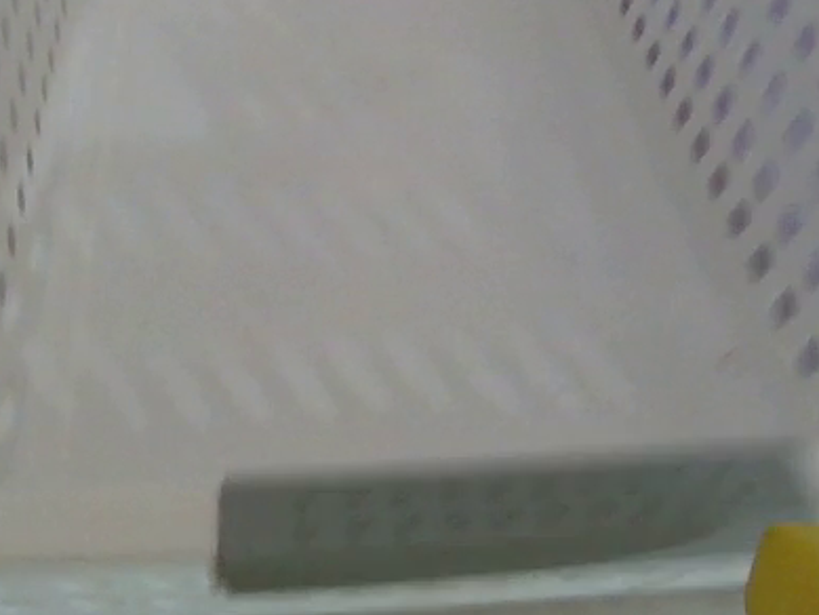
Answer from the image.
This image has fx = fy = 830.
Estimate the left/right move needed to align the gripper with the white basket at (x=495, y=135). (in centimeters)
5.6 centimeters to the right.
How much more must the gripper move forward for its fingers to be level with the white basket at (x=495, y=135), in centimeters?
19.6 centimeters.
